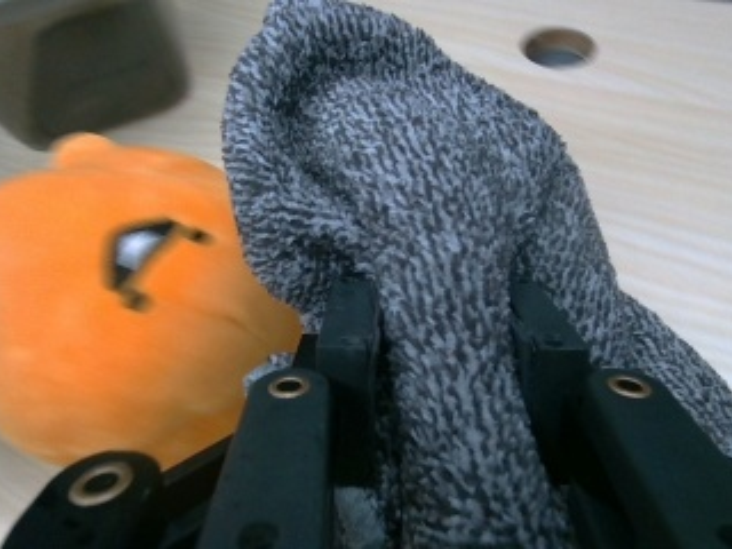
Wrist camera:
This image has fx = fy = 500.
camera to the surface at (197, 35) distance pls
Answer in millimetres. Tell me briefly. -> Around 417mm.
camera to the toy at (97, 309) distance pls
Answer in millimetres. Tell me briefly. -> Around 137mm.
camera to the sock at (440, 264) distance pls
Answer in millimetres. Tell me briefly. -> Around 79mm.
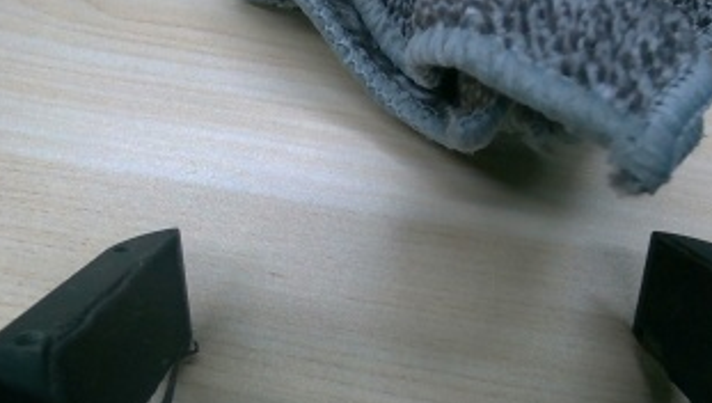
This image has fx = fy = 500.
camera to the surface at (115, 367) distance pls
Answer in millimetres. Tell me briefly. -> Around 64mm.
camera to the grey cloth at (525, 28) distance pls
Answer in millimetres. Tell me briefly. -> Around 64mm.
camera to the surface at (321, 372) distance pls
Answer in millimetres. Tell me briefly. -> Around 96mm.
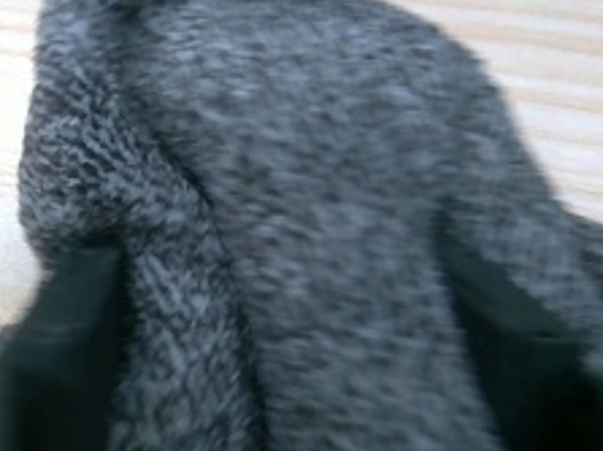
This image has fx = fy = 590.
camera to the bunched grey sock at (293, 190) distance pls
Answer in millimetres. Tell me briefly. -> Around 85mm.
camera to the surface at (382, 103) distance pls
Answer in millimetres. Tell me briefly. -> Around 92mm.
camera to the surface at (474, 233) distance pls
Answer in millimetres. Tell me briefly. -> Around 96mm.
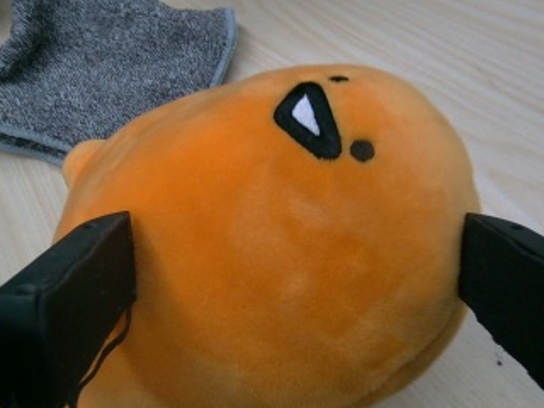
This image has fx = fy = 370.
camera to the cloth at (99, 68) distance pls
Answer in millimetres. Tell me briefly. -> Around 240mm.
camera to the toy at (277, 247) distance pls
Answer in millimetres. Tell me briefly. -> Around 84mm.
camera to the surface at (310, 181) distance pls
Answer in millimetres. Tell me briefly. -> Around 86mm.
